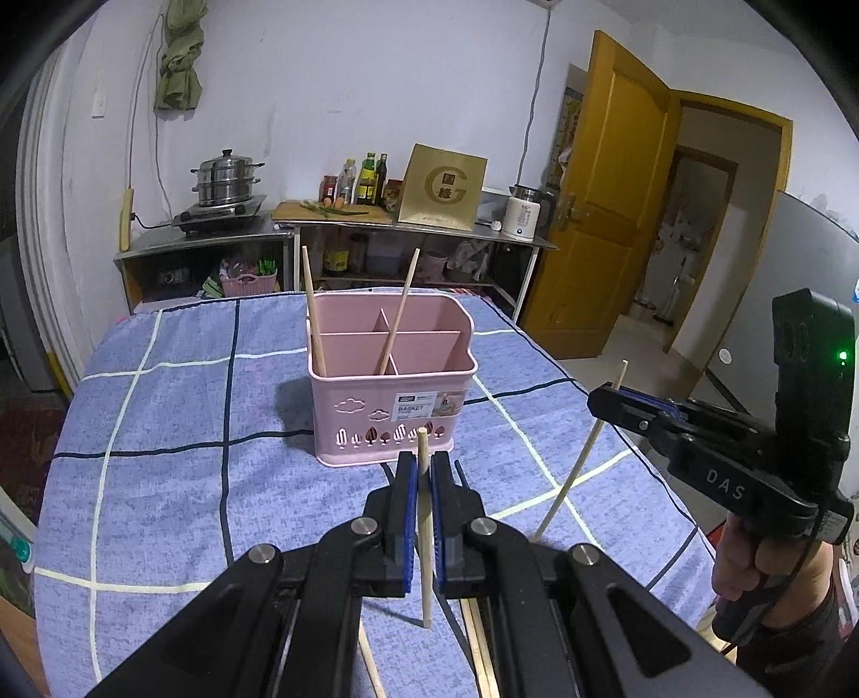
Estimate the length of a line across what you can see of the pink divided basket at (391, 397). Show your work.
True size ~ 14.8 cm
Opposite edges: (311, 381), (477, 368)
Size in pixels = sqrt((477 - 311)**2 + (381 - 368)**2) = 167 px
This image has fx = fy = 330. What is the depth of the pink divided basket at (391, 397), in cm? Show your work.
Distance = focal length * true size / size in pixels = 330 * 14.8 / 167 = 29.2 cm
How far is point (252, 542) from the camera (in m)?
0.23
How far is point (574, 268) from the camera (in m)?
1.56
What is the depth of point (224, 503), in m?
0.24
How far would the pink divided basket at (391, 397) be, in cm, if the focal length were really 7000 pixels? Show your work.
Distance = focal length * true size / size in pixels = 7000 * 14.8 / 167 = 620.4 cm
